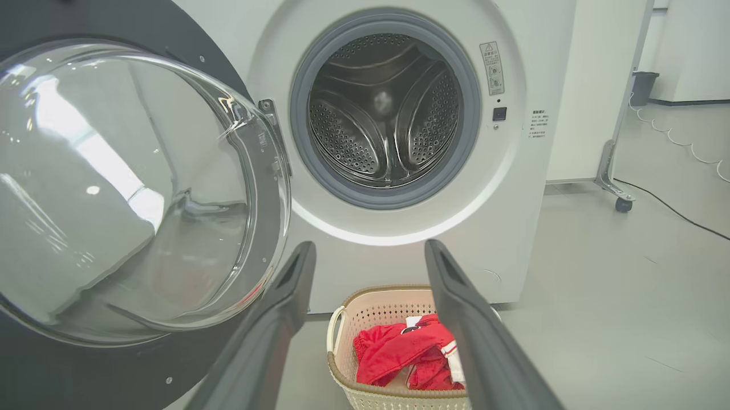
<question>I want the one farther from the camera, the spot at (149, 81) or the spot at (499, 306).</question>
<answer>I'd go with the spot at (499, 306).</answer>
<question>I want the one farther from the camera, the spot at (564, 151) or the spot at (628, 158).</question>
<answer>I'd go with the spot at (628, 158).</answer>
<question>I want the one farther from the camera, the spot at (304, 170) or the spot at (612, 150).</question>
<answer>I'd go with the spot at (612, 150).</answer>
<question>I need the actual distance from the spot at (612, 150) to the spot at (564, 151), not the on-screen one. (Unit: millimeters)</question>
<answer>Looks like 173 mm.</answer>
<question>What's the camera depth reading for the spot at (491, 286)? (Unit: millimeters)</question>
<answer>Looks like 650 mm.</answer>
